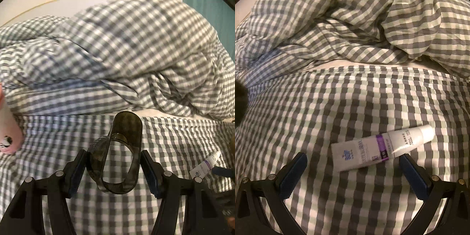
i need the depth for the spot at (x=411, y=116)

About 12.7 cm.

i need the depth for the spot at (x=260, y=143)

About 14.3 cm.

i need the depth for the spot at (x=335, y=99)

About 15.6 cm.

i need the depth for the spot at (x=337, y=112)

About 14.5 cm.

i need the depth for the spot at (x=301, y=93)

About 17.7 cm.

